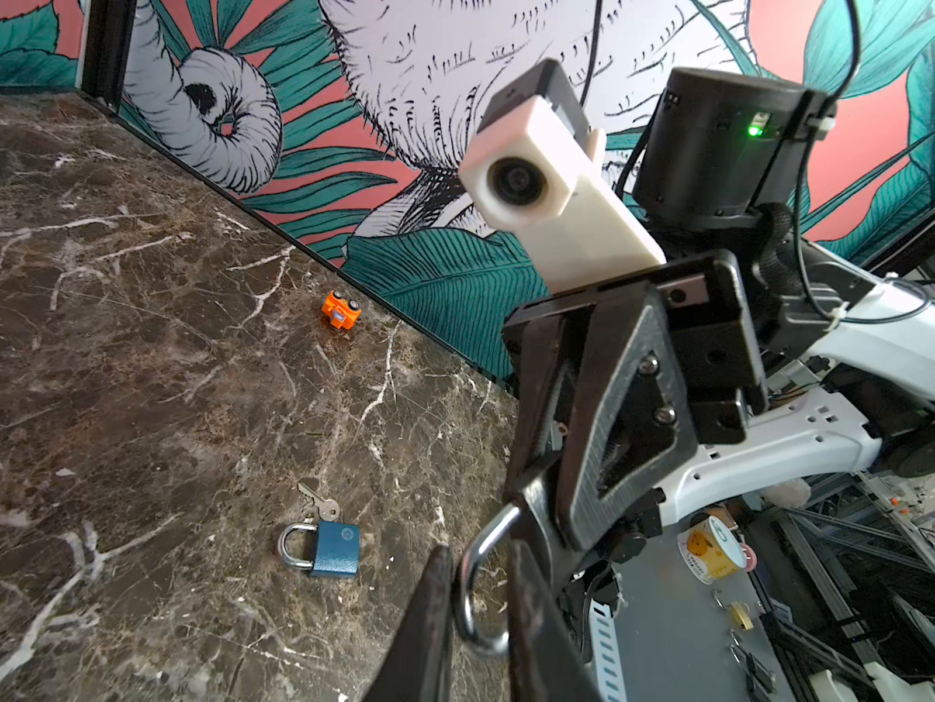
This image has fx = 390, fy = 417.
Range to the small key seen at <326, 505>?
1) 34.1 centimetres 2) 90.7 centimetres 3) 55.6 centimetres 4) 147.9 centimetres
1) 34.1 centimetres
